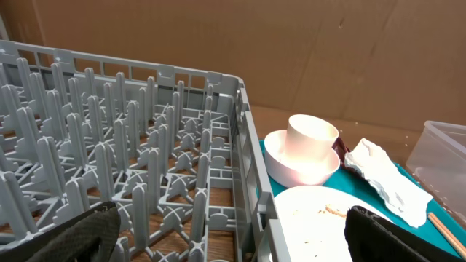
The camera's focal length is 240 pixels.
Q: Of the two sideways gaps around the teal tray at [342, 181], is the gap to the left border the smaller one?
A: no
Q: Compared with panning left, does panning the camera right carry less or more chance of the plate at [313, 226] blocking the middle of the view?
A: more
